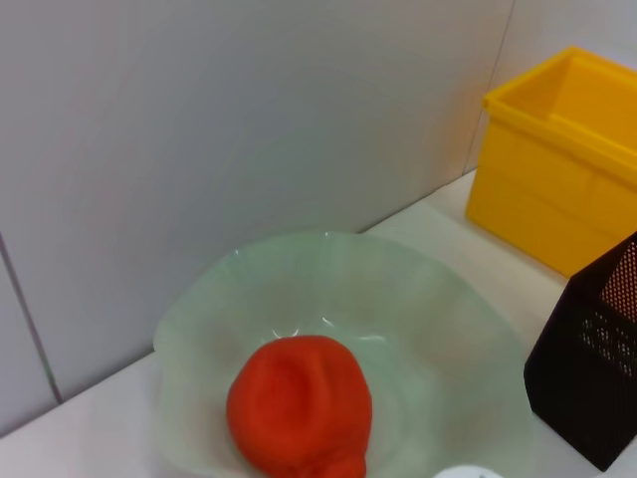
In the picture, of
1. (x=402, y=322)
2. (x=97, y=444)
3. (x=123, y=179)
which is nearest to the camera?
(x=123, y=179)

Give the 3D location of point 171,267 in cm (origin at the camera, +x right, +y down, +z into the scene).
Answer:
(-8.7, 1.6, 37.8)

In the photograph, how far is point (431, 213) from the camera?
21.21 inches

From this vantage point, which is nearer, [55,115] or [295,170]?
[55,115]

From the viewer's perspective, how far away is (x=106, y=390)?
15.28 inches

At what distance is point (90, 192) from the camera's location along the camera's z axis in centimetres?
30.6

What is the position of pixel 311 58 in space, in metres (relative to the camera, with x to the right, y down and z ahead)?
(-0.001, -0.108, 0.358)

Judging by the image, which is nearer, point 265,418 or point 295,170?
point 265,418

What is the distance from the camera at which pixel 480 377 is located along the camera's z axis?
37.2cm

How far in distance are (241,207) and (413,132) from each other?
168mm

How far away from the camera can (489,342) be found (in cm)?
37.6

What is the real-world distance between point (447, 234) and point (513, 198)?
6.3cm

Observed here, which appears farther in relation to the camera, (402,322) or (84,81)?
(402,322)

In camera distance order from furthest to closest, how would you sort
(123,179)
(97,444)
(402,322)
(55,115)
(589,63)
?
1. (589,63)
2. (402,322)
3. (97,444)
4. (123,179)
5. (55,115)

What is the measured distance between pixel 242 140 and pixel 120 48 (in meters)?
0.10

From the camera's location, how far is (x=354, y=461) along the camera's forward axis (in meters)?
0.33

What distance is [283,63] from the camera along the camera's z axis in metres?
0.34

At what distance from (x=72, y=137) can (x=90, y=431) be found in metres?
0.18

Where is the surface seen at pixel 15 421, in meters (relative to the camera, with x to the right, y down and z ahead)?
(-0.176, 0.107, 0.364)

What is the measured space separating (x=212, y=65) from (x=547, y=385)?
0.894ft

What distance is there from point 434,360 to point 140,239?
20.2cm

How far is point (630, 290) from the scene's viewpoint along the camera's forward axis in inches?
15.19

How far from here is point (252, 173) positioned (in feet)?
1.24
